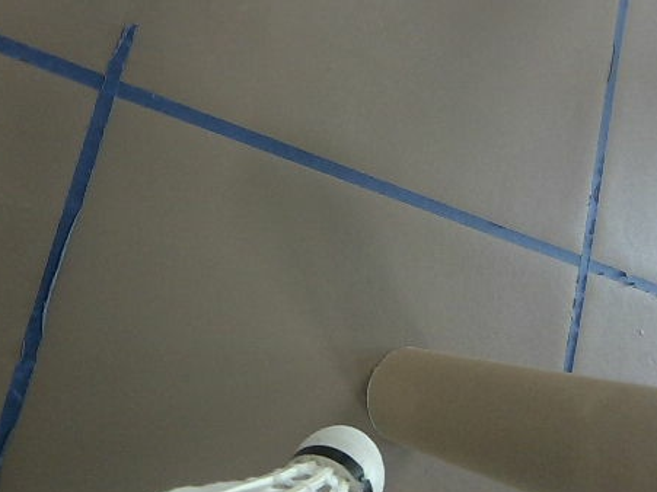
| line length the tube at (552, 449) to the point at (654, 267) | 35 centimetres. |
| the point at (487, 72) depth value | 53 centimetres. |
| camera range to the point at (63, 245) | 38 centimetres. |
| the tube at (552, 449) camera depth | 32 centimetres. |
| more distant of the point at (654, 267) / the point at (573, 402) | The point at (654, 267). |
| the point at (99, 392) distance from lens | 39 centimetres. |
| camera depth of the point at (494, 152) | 53 centimetres. |
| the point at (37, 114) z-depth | 38 centimetres. |
